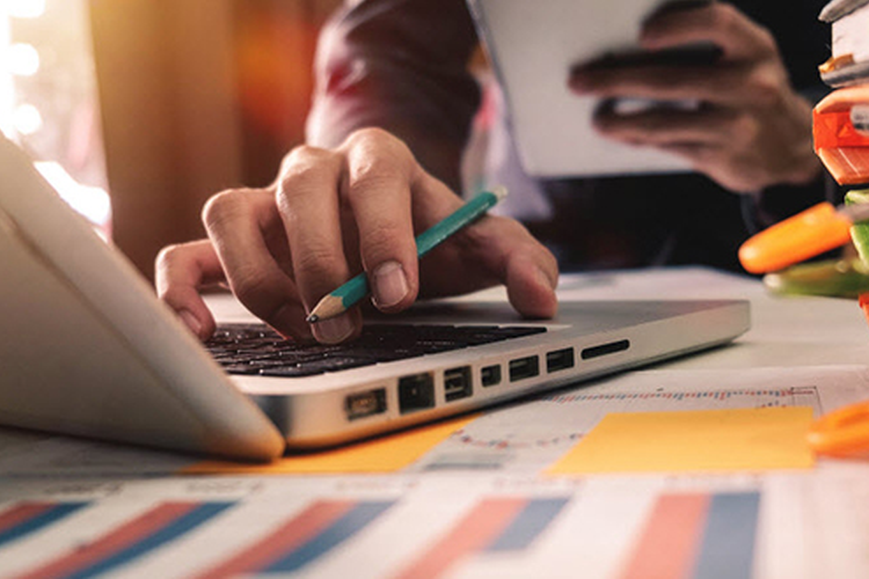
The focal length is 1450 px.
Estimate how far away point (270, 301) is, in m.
0.517
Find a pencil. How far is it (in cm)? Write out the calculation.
Position in the image: (423, 247)
Edges: (308, 321), (503, 189)
Apparent size = √((503 - 308)² + (321 - 189)²) = 235 px
Actual size ≈ 8.8 cm
Distance = focal length × actual size / apparent size = 1450 × 8.8 / 235 = 54.3 cm
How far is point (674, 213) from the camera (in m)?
1.038
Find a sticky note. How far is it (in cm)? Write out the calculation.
Position in the image: (352, 453)
Edges: (183, 470), (468, 421)
Apparent size = √((468 - 183)² + (470 - 421)²) = 289 px
Actual size ≈ 7.9 cm
Distance = focal length × actual size / apparent size = 1450 × 7.9 / 289 = 39.6 cm
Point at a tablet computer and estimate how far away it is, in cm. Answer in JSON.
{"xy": [576, 30], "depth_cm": 76.8}
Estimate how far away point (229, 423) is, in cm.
38.7
